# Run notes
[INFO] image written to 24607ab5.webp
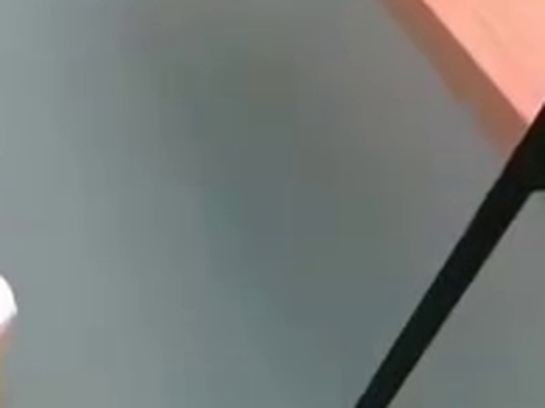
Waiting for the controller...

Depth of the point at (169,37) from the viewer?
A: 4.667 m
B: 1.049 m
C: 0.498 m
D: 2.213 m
C
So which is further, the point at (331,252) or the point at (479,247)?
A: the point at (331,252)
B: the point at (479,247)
A
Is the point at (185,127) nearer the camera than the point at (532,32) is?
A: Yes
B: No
B
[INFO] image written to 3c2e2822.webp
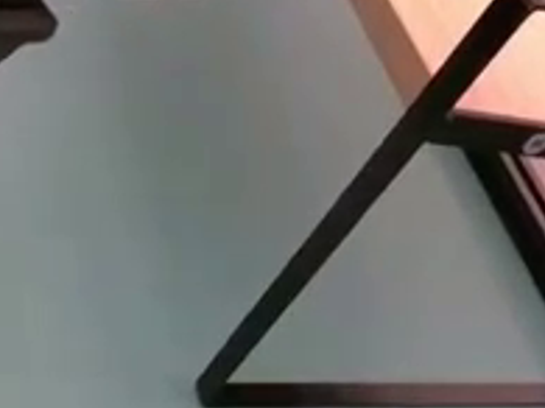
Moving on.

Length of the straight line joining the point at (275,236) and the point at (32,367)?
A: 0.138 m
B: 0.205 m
A
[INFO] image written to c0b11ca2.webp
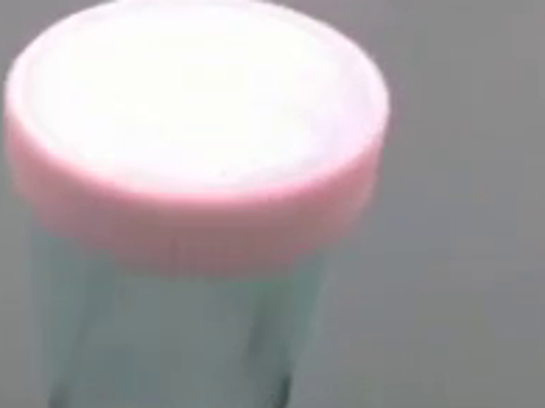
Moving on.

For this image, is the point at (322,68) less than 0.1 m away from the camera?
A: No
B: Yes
B
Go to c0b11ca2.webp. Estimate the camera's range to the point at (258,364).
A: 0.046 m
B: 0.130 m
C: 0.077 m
C
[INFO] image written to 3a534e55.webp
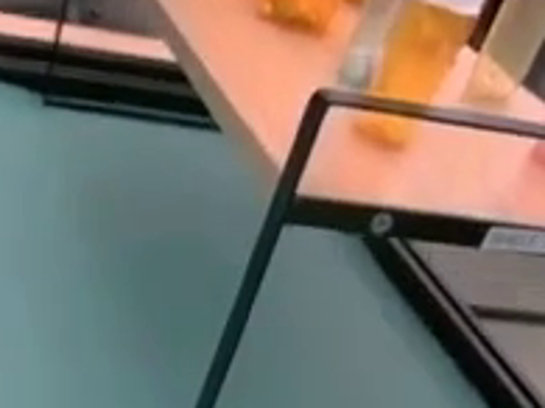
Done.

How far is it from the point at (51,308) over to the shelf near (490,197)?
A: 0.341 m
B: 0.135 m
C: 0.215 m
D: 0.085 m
C
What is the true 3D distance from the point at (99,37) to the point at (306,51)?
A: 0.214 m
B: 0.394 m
B
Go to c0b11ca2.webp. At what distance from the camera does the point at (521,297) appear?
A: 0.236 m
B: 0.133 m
B
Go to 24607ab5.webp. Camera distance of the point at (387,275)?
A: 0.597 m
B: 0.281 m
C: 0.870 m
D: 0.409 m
D
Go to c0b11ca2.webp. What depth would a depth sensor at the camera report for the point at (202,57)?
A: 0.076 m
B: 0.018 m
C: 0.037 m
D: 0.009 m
A
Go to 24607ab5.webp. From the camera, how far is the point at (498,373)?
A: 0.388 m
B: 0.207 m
A
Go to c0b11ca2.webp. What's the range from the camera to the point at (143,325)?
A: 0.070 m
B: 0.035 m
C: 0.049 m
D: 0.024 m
A
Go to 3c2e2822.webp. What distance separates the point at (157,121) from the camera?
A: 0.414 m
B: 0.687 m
A
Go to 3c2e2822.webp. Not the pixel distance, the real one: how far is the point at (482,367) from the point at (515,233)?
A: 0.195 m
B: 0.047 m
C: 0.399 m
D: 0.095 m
D
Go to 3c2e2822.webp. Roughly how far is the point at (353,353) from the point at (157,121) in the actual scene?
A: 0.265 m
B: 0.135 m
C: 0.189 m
B
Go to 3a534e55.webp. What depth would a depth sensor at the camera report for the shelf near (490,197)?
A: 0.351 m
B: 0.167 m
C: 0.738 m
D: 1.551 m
A
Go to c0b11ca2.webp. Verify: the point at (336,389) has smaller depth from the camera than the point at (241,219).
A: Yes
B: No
B
